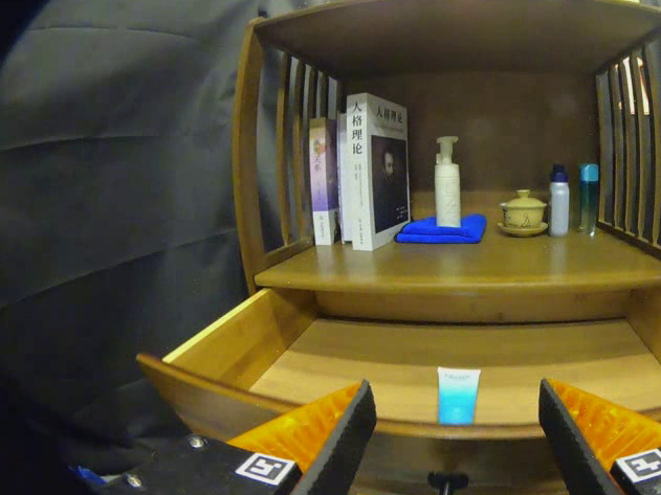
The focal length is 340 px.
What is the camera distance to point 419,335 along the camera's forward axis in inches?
17.76

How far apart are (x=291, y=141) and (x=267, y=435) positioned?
50.9 centimetres

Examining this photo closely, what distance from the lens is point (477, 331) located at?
42.9 centimetres

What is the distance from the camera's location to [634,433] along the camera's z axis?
5.9 cm

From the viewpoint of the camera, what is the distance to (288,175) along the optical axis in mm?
556

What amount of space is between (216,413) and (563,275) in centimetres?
36.9

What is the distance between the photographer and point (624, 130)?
357mm

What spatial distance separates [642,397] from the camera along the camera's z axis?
20.1 cm

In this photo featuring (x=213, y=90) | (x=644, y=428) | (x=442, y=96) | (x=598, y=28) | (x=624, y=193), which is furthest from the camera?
(x=213, y=90)

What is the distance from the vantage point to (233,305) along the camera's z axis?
109.4cm

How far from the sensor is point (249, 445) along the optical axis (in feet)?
0.312

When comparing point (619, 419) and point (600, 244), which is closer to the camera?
point (619, 419)

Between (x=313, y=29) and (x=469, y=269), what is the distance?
43.5 cm

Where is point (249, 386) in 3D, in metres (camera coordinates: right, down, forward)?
(-0.110, 0.184, 0.375)

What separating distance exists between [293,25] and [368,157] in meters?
0.256

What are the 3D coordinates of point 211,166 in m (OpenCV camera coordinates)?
(-0.405, -0.282, 1.041)

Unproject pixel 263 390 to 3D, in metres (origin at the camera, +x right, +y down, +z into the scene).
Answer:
(-0.093, 0.189, 0.373)

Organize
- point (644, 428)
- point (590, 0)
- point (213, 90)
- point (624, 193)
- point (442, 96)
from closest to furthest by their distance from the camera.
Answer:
1. point (644, 428)
2. point (590, 0)
3. point (624, 193)
4. point (442, 96)
5. point (213, 90)

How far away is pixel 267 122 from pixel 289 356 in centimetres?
88.1

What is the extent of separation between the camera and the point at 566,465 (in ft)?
0.236

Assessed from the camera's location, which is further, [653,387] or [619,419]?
[653,387]

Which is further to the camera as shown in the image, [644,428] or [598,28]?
[598,28]

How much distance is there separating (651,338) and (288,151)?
23.91 inches
